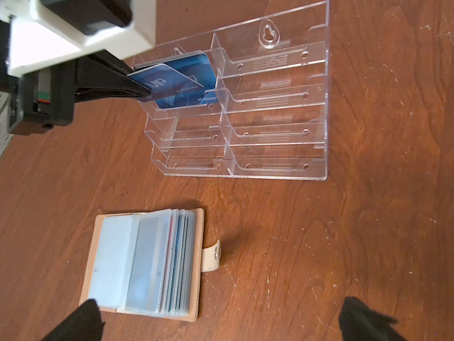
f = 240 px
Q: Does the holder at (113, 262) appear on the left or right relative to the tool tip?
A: left
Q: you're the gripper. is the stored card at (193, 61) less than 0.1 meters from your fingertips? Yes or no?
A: no
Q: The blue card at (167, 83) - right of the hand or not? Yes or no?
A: no
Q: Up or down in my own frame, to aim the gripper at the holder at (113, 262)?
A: down
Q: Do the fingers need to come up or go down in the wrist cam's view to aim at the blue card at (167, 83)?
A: up
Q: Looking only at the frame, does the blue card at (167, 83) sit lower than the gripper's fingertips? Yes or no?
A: no
